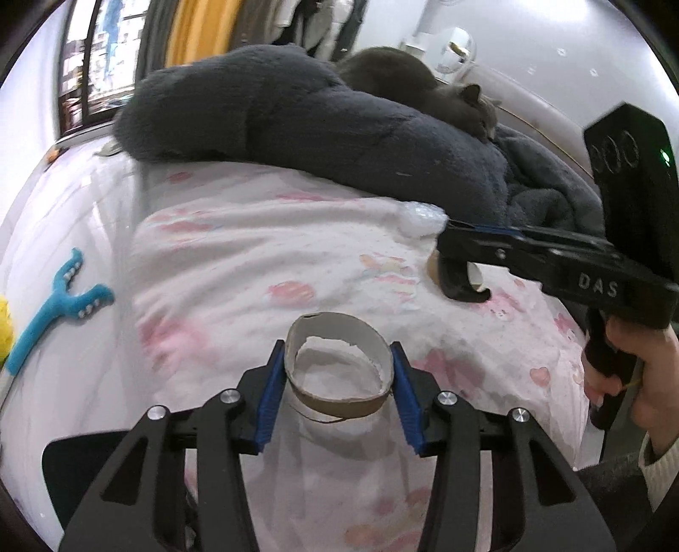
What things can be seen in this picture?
There is a bed with a patterned sheet, a dark grey blanket, a cat, cardboard rings, a blue toy-like object, hanging clothes, a window and two grippers, one held by a hand.
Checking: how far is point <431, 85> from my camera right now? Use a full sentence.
The distance from the camera to point <431, 85> comes out to 0.32 m.
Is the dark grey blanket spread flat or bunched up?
It is bunched up in a thick heap across the bed.
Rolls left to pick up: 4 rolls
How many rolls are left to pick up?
4 rolls
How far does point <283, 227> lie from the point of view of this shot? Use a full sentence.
Relative to the camera, point <283, 227> sits at a depth of 0.19 m.
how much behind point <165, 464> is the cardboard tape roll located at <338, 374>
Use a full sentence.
The cardboard tape roll located at <338, 374> is more remote from the camera than point <165, 464> by 0.08 m.
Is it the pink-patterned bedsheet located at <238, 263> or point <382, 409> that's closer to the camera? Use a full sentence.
Depth-wise, of the pink-patterned bedsheet located at <238, 263> and point <382, 409>, the nearer is point <382, 409>.
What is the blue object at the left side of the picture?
A forked blue toy-like object with white bumps
